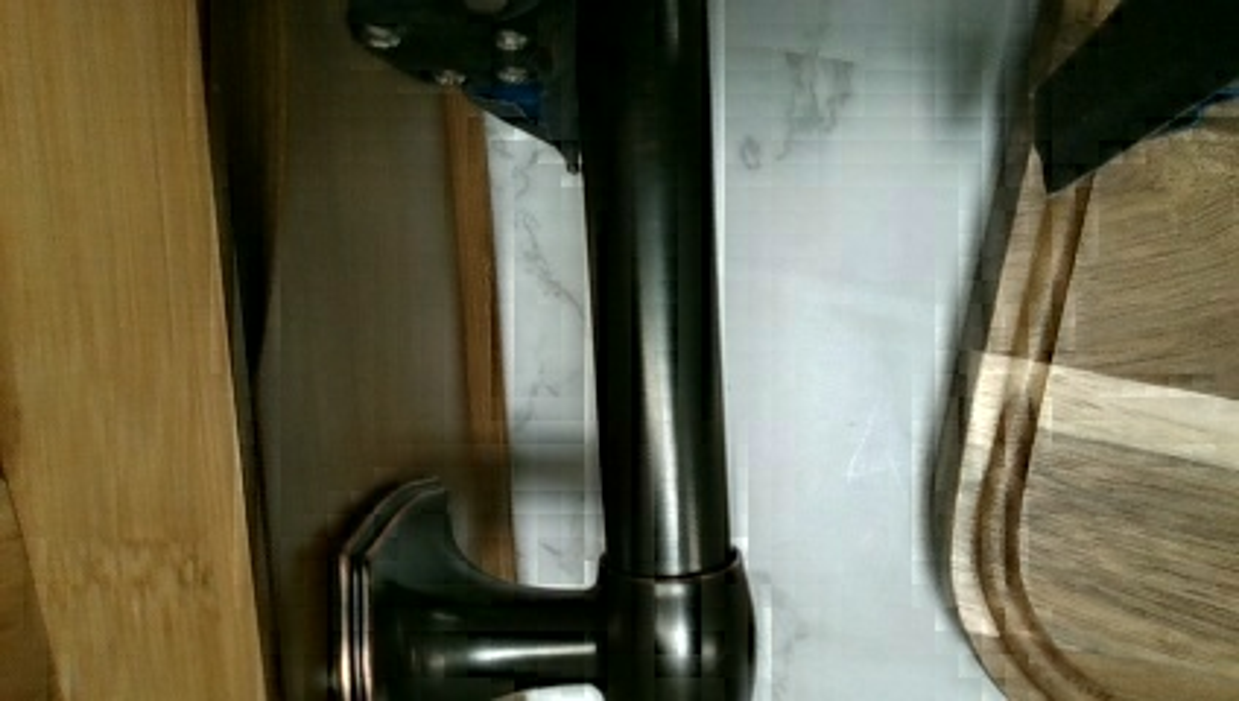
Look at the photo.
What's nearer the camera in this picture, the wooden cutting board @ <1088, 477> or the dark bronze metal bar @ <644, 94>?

the dark bronze metal bar

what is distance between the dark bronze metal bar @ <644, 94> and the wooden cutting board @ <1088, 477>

13.8 centimeters

